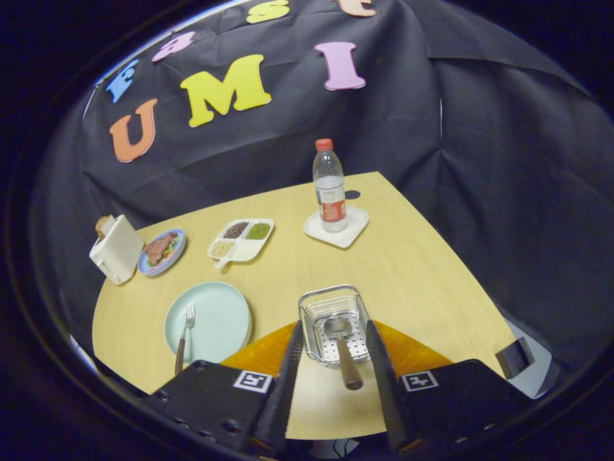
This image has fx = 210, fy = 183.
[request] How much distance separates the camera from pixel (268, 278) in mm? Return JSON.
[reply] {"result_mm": 401}
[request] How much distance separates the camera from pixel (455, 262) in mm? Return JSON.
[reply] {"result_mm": 318}
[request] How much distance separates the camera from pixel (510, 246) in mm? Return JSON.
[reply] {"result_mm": 536}
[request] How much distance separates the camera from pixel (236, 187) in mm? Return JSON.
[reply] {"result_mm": 854}
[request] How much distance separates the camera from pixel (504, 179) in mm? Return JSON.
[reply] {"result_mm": 484}
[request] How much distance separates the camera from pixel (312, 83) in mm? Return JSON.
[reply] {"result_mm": 612}
